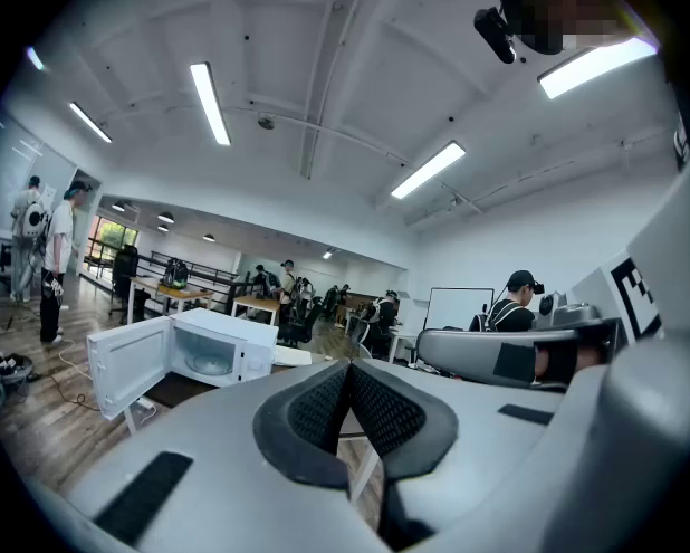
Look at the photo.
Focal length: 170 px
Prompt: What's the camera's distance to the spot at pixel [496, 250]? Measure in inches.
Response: 78.5 inches

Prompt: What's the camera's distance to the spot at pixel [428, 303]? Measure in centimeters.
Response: 317.3 centimeters

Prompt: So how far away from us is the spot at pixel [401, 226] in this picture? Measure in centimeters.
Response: 377.8 centimeters

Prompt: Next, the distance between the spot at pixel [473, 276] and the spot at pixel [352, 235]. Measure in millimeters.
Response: 2364 millimeters

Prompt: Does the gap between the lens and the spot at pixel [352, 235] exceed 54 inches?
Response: Yes

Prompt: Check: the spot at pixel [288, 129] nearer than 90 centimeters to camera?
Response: No

